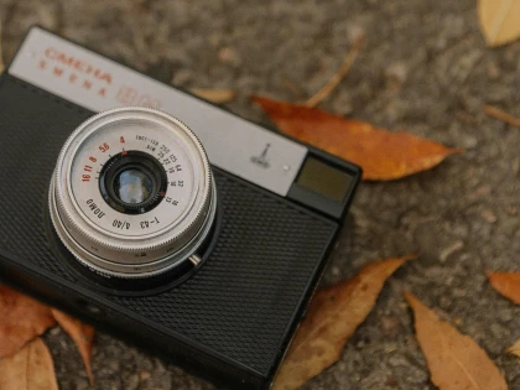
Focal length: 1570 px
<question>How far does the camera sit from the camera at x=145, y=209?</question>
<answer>~15.3 inches</answer>
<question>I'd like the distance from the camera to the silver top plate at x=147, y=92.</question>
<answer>~16.6 inches</answer>
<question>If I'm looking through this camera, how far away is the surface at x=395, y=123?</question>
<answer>~18.1 inches</answer>
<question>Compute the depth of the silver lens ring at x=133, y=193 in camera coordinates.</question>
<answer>~15.6 inches</answer>
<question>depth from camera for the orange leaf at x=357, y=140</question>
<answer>~17.6 inches</answer>
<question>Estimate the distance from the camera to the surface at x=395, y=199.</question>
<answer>~17.6 inches</answer>
